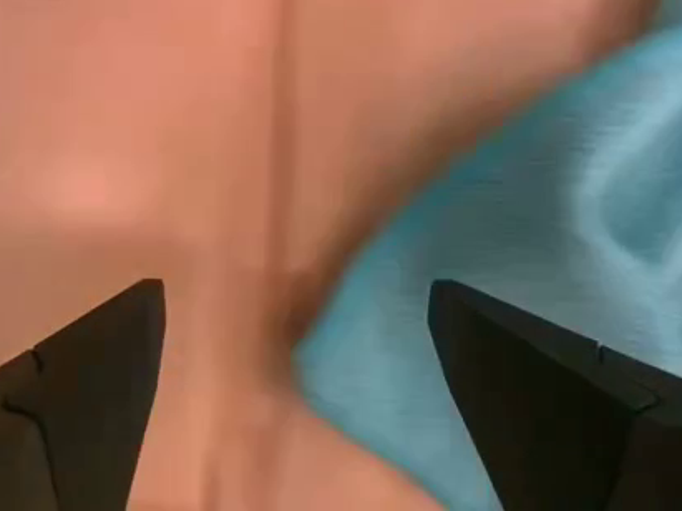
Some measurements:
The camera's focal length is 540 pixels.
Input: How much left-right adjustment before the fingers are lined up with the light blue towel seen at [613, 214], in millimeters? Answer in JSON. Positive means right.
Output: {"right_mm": 85}
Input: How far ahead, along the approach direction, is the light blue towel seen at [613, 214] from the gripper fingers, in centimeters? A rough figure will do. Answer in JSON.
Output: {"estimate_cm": 4}
